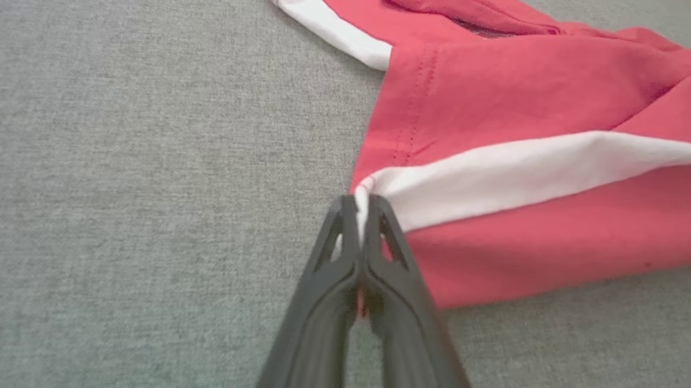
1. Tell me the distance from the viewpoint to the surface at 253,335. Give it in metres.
About 0.117 m.
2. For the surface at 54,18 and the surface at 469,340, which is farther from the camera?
The surface at 54,18.
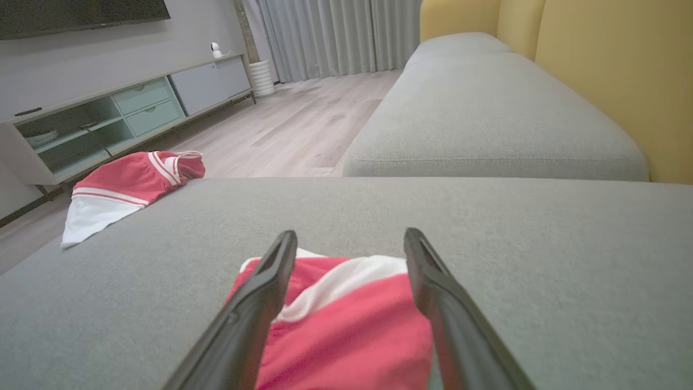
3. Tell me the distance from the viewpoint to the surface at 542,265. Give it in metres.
About 0.216 m.
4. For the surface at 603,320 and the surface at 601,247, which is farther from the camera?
The surface at 601,247.
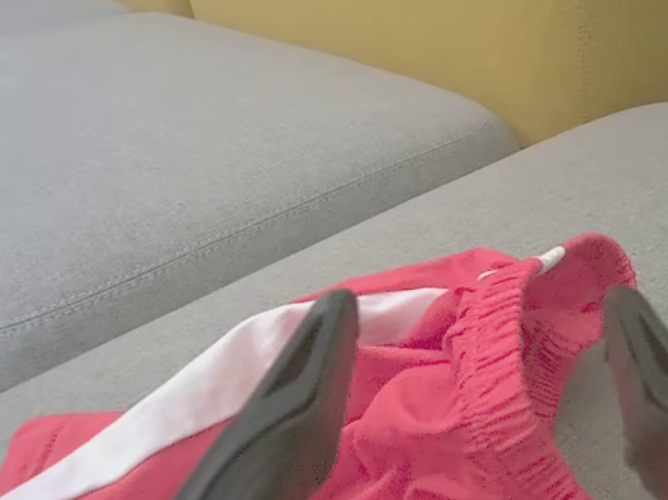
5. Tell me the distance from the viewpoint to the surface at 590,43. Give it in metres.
About 0.603 m.
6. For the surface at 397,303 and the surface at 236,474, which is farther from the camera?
The surface at 397,303.
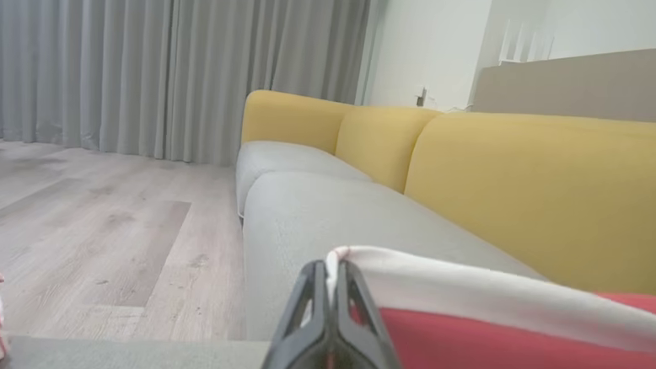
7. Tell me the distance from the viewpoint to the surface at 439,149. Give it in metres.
About 1.449 m.
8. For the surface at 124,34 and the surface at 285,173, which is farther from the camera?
The surface at 124,34.
